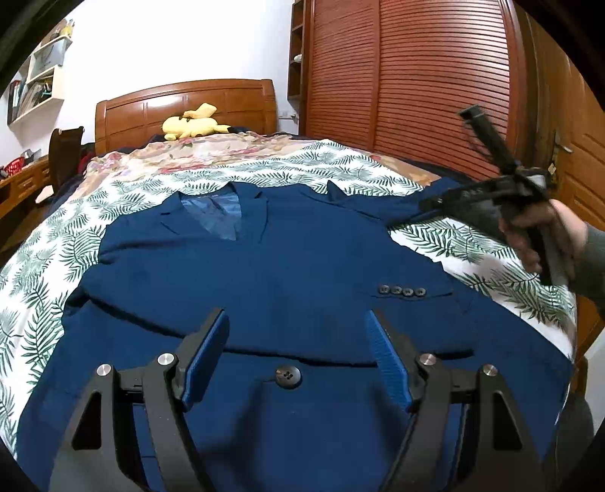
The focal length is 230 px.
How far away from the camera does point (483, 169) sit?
545 mm

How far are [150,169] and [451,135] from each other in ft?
3.865

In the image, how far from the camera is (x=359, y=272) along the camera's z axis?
0.258m

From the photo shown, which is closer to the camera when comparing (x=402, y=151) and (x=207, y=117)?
(x=402, y=151)

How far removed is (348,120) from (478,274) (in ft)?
3.518

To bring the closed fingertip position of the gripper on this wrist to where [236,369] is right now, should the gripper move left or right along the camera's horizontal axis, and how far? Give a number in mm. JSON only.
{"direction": "left", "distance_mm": 45}

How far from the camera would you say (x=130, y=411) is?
0.058m

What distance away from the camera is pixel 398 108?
0.768m

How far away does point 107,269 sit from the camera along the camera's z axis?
21.8 cm

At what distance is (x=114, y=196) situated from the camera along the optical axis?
0.495 m

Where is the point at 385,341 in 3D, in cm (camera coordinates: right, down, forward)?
(3.5, 3.6, 8.6)

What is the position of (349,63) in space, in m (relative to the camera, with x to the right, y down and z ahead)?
(0.271, -0.991, 0.891)

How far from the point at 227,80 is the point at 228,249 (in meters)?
1.668

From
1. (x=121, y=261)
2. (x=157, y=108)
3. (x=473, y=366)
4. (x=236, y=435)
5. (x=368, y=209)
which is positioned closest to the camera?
(x=236, y=435)

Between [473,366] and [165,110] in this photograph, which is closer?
[473,366]

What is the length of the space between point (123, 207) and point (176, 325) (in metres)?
0.421

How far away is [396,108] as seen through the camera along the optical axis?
0.779 meters

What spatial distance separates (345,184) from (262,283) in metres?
0.401

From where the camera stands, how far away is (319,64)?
1100 mm

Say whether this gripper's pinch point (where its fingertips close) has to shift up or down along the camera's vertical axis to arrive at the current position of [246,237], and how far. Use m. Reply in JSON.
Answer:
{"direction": "up", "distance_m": 0.059}

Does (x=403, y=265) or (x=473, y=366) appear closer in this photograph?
(x=473, y=366)

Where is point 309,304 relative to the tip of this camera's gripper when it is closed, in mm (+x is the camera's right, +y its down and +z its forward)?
(12, 13, 87)

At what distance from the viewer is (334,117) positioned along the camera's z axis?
1.145 meters

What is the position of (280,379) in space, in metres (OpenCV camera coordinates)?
(-0.011, 0.085, 0.142)

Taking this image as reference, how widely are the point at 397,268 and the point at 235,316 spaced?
0.188 m

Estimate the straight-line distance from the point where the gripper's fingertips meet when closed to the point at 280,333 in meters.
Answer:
0.064

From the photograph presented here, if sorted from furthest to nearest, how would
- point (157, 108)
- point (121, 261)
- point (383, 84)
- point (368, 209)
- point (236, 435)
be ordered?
point (157, 108) > point (383, 84) > point (368, 209) > point (121, 261) > point (236, 435)
